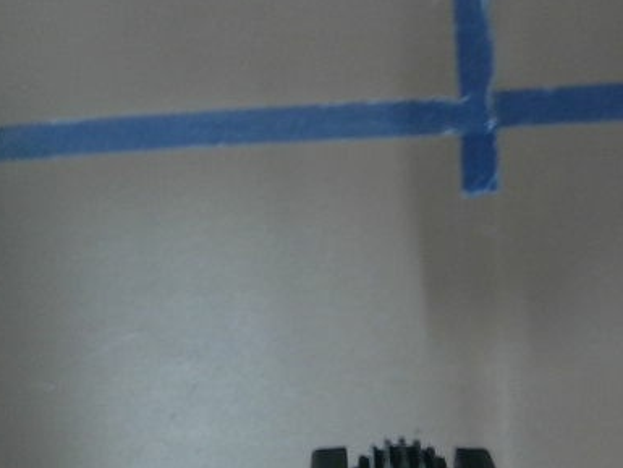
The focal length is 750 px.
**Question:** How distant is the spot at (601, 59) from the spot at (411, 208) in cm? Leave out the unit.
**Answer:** 6.3

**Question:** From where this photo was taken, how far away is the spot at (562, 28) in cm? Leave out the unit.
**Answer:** 19.3

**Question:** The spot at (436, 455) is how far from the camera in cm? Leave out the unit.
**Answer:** 15.1

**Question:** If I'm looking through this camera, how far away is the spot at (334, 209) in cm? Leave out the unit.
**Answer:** 20.8

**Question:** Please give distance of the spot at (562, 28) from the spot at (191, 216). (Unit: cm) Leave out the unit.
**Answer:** 11.2

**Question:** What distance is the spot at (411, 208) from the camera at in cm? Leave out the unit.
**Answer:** 20.5

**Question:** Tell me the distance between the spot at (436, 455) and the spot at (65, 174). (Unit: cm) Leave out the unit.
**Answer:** 13.1

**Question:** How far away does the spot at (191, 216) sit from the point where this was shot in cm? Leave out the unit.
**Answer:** 21.4

